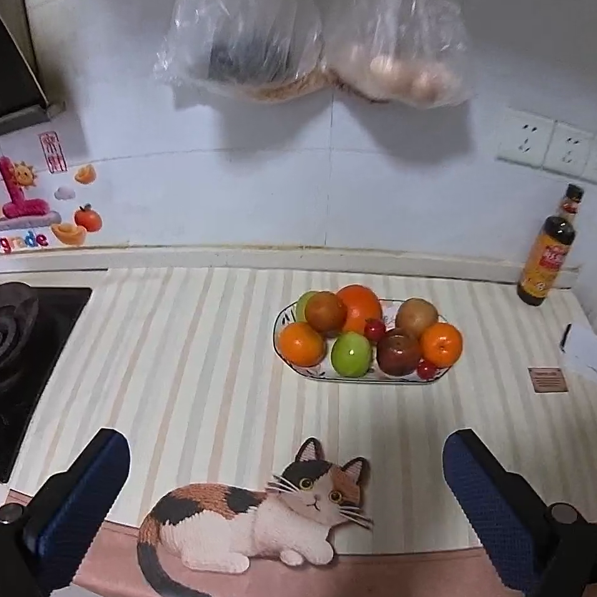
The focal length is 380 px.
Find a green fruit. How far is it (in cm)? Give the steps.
Position in the image: (352, 350)
Opposite edges: (349, 377), (354, 332)
Apparent span = √((354 - 349)² + (377 - 332)²) = 45 px
Actual span ≈ 6.1 cm
Depth = focal length · actual span / apparent span = 380 · 6.1 / 45 = 51.5 cm
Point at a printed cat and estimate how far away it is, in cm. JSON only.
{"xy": [213, 527], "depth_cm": 40.1}
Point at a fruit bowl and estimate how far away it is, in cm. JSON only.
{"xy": [321, 373], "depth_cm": 53.6}
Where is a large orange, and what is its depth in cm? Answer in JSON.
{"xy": [363, 305], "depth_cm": 53.7}
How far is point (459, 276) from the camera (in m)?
0.678
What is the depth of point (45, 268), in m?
0.725
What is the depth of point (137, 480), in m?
0.439
